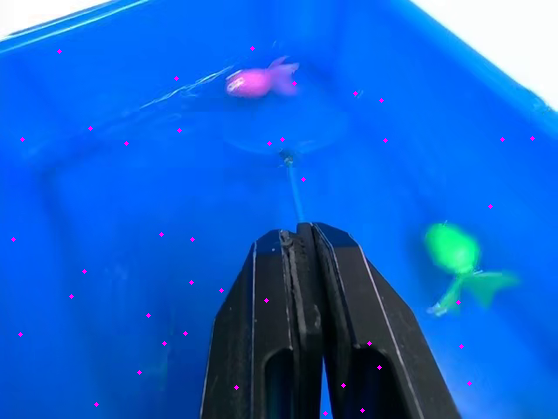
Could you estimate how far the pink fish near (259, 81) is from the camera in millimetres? 178
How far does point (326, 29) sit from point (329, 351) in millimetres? 158
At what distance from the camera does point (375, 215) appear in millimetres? 152
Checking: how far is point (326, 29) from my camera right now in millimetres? 171
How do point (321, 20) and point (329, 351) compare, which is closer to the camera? point (329, 351)
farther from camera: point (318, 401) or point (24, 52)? point (24, 52)
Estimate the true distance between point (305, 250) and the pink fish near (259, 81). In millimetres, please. 125
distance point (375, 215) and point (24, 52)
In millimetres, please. 163
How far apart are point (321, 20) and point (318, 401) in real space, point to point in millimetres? 167
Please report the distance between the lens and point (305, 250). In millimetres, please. 79
